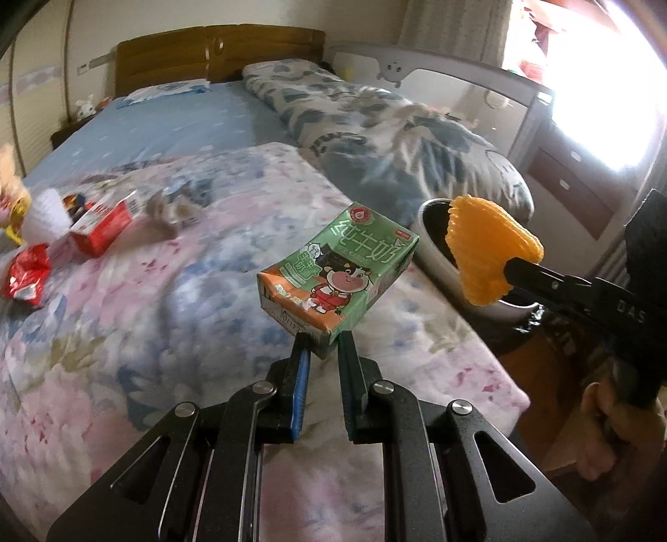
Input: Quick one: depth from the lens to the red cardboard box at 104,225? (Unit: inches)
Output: 7.7in
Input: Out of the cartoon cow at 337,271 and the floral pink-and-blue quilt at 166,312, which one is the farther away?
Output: the floral pink-and-blue quilt
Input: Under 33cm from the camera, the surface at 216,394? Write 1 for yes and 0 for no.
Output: 1
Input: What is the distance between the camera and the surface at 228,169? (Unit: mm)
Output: 337mm
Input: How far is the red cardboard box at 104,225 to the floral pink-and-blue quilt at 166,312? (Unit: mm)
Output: 137mm
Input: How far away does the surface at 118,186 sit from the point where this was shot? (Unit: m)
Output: 0.287m
